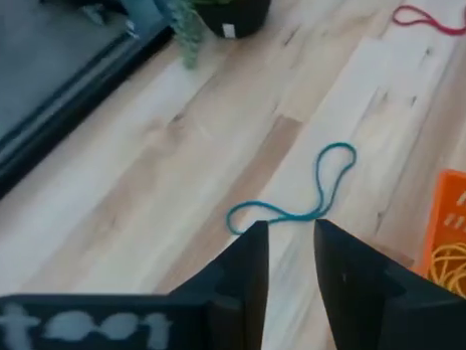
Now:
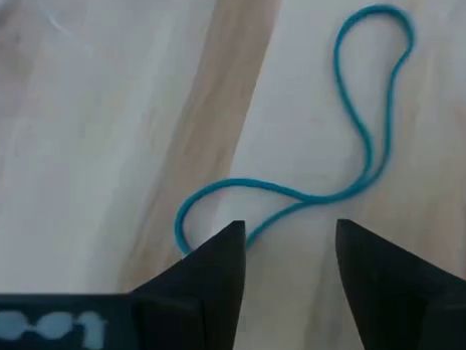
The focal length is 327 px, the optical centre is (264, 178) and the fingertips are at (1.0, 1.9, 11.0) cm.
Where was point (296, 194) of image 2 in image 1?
[284, 212]
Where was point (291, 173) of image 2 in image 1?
[284, 203]
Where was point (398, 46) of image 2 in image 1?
[348, 161]
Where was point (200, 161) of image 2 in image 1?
[244, 191]
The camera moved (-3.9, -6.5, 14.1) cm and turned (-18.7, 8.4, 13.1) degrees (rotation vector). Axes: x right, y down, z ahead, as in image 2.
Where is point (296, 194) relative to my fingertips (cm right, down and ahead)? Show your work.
In image 1: (284, 212)
Lens distortion: small
Corrected for the turn = (284, 212) rotated by (18.7, -8.4, -13.1) degrees = (231, 105)
Shift in y = 105 - 194 = -89 px
Pixels from centre = 105 - 178 = -73 px
Depth = (focal length * move down - pixels from centre * move ahead) / shift = (327 * (-6.5) - (-73) * 14.1) / (-89) = (-2125.5 - (-1029.3)) / (-89) = -1096.2 / (-89) = 12.3 cm
Right of the camera = (x - centre x) * depth / focal length = (296 - 264) * 12.3 / 327 = 1.2 cm
Down from the camera = (y - centre y) * depth / focal length = (194 - 178) * 12.3 / 327 = 0.6 cm
Offset = (right, down, depth) - fingertips = (1.2, 0.6, 12.3) - (1.0, 1.9, 11.0) = (0.2, -1.3, 1.3) cm
Between the fingers? no
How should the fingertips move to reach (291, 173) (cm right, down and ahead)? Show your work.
In image 1: (284, 203)
Lens distortion: small
Corrected for the turn = (284, 203) rotated by (18.7, -8.4, -13.1) degrees = (229, 95)
Shift in y = 95 - 173 = -78 px
Pixels from centre = 95 - 178 = -83 px
Depth = (focal length * move down - pixels from centre * move ahead) / shift = (327 * (-6.5) - (-83) * 14.1) / (-78) = (-2125.5 - (-1170.3)) / (-78) = -955.2 / (-78) = 12.2 cm
Right of the camera = (x - centre x) * depth / focal length = (291 - 264) * 12.2 / 327 = 1.0 cm
Down from the camera = (y - centre y) * depth / focal length = (173 - 178) * 12.2 / 327 = -0.2 cm
Offset = (right, down, depth) - fingertips = (1.0, -0.2, 12.2) - (1.0, 1.9, 11.0) = (0.0, -2.1, 1.2) cm
Between the fingers? no
